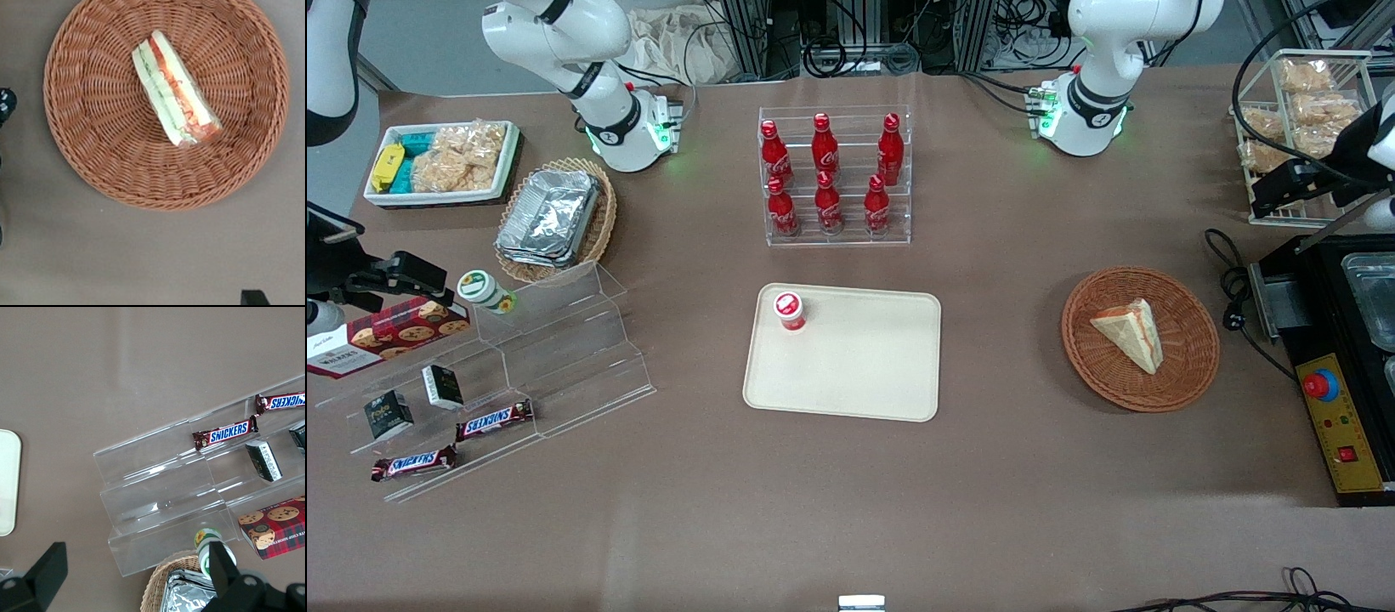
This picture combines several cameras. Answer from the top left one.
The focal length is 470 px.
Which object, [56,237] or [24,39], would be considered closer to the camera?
[24,39]

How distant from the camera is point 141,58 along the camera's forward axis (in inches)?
22.14

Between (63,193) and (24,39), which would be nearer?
(24,39)

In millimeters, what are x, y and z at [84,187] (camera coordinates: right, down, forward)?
(-92, 47, 651)

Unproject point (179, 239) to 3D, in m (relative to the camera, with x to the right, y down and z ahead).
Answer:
(0.038, 0.119, 0.661)

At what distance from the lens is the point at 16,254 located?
682 mm

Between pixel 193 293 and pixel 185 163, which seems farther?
pixel 193 293

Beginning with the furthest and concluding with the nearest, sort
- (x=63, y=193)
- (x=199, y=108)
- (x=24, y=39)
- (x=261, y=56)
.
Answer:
1. (x=63, y=193)
2. (x=24, y=39)
3. (x=261, y=56)
4. (x=199, y=108)

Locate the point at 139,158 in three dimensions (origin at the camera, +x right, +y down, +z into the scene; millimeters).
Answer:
(-17, 7, 617)

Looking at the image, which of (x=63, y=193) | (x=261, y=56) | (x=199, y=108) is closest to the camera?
(x=199, y=108)

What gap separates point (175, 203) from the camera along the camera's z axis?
589 mm

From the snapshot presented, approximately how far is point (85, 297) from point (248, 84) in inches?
14.82

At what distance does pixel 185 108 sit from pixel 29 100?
235mm

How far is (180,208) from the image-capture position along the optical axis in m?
0.59

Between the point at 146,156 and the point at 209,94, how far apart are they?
115 mm

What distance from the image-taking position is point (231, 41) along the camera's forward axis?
1.887 feet

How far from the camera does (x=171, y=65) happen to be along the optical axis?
0.53 meters

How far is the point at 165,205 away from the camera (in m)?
0.59

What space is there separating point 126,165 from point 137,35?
0.17m

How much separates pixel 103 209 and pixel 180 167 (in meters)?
0.12

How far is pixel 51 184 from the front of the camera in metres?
0.65

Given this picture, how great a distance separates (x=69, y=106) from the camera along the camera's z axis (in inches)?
23.30

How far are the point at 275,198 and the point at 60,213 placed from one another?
0.29m
